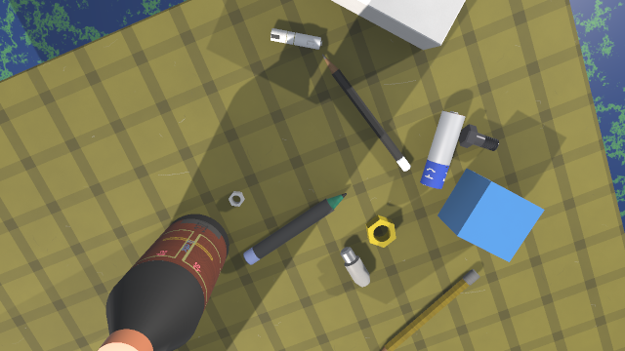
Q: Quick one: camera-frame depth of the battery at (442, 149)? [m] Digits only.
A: 0.377
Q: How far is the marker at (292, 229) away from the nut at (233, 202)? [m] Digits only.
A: 0.062
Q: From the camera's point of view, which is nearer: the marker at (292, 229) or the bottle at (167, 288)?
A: bottle
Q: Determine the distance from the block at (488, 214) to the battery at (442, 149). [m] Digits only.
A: 0.069
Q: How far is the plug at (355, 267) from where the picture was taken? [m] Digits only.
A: 0.405
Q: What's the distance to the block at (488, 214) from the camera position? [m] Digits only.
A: 0.356
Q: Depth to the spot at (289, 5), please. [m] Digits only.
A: 0.365
